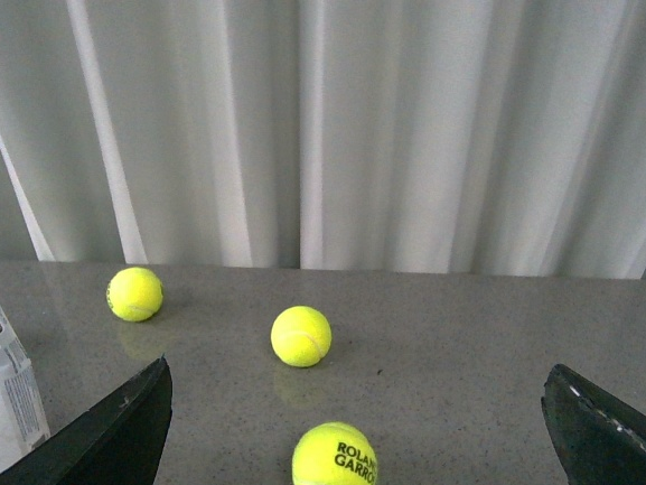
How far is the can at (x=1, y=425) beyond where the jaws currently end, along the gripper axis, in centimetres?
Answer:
14.1 centimeters
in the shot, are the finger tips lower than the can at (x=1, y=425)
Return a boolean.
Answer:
false
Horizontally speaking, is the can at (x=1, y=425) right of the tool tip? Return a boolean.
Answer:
false
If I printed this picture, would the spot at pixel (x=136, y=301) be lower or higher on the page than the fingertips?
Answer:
higher
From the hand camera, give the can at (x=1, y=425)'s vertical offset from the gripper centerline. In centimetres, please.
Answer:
18.0 centimeters down
